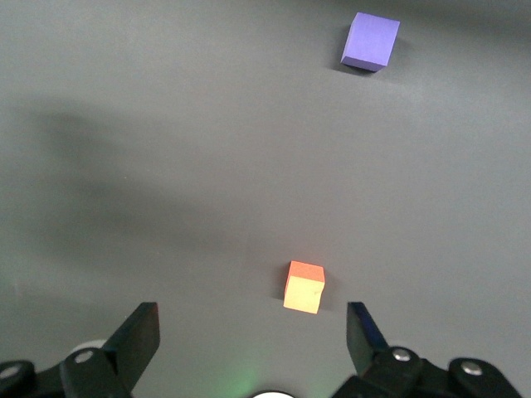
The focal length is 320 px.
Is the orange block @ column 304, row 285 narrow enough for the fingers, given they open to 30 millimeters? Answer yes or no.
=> No.
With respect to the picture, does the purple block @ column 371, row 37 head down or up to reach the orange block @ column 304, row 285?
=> Down.
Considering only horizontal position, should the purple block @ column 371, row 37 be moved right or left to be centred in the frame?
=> Left.
